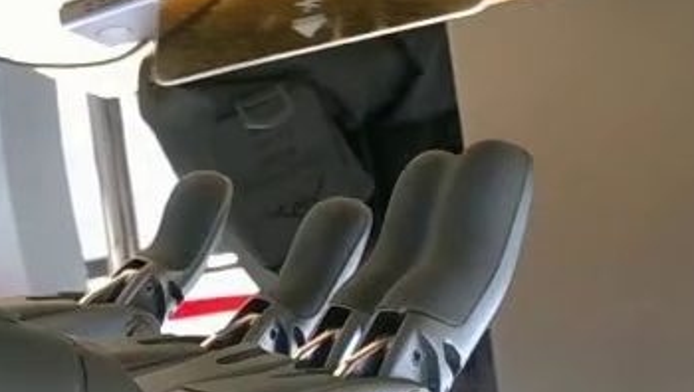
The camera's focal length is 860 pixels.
Find the distance between point (227, 161) and point (576, 56). Report lengths in inches. Roughly is fine. Say it as you would aloud.
Answer: Twelve inches.
Depth reading at point (50, 270) in inches? Roughly is fine. Say it as you would aloud.
Answer: Fifty-four inches.
What distance separates point (554, 367) from point (50, 270) in inches? Roughly is fine. Say it as you would aloud.
Answer: Forty-eight inches.
distance from camera to point (576, 56) in inches? Roughly is fine. Say it as you would aloud.
Answer: Thirteen inches.
Point (276, 36) or point (552, 161): which one is nearer the camera?
Answer: Point (276, 36).
Who's farther from the camera here, point (227, 161) or point (554, 367)?
Answer: Point (227, 161).
How much is the distance from point (552, 161) to point (554, 42) in inches? Roughly is fine. Say it as you would aloud.
Answer: Two inches.
